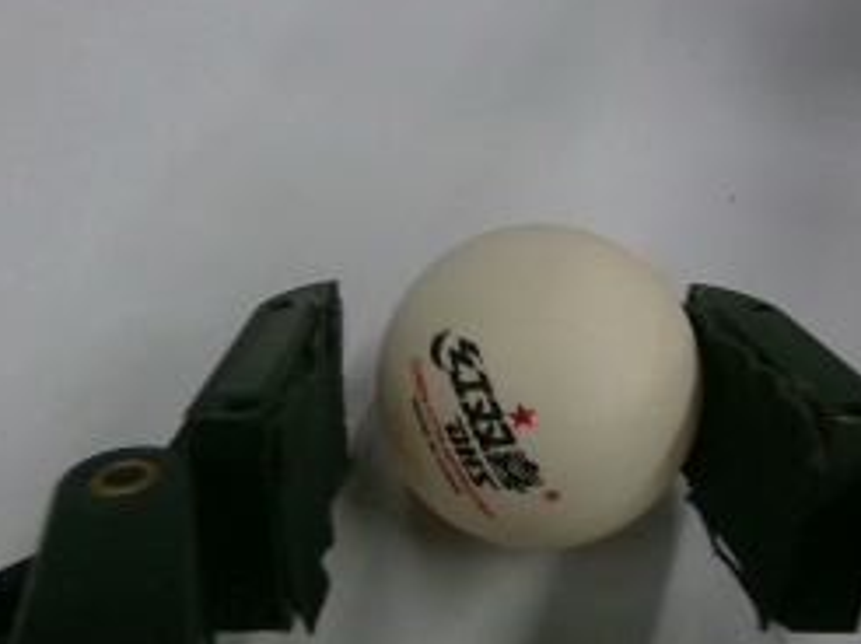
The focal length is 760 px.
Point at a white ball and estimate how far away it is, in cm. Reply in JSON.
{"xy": [540, 355], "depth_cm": 6.9}
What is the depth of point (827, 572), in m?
0.070
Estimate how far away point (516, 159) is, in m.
0.142
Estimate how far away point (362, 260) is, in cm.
12.9
